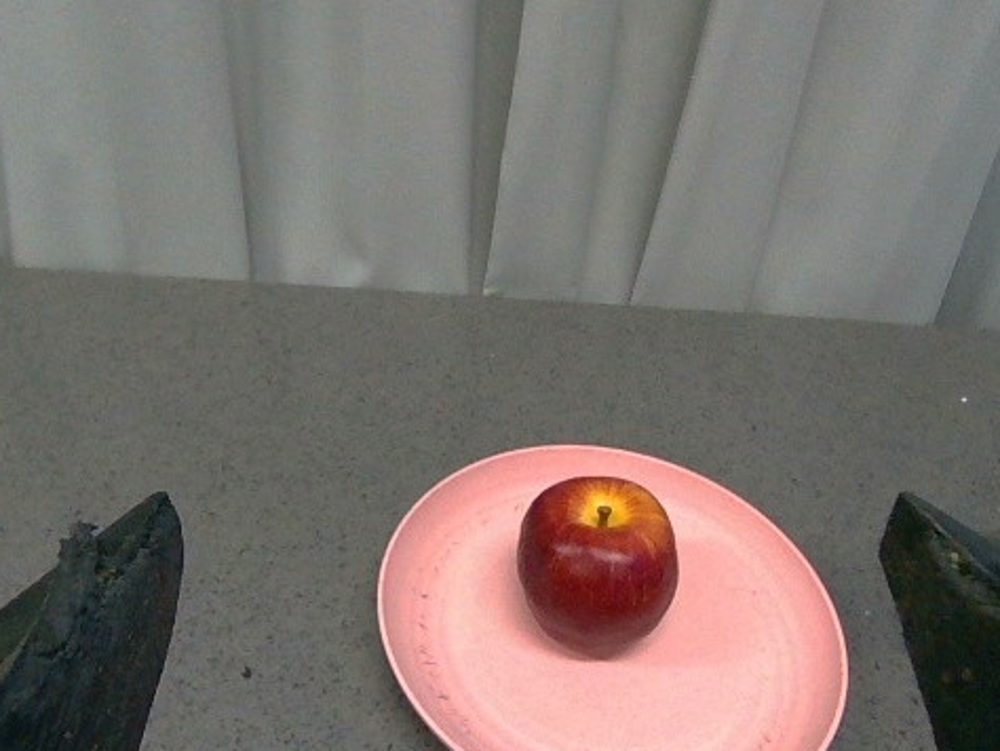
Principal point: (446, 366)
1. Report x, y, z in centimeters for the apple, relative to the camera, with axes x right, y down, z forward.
[6.8, 7.8, 38.3]
